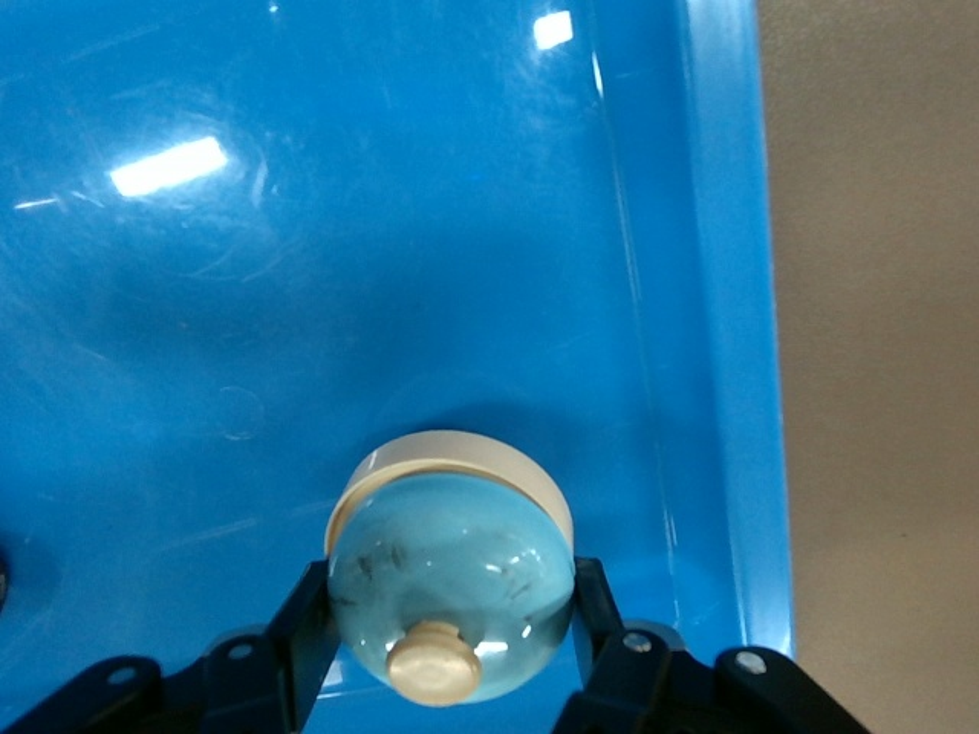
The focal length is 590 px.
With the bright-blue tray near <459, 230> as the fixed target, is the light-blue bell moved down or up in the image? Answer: Up.
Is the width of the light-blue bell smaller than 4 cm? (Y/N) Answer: N.
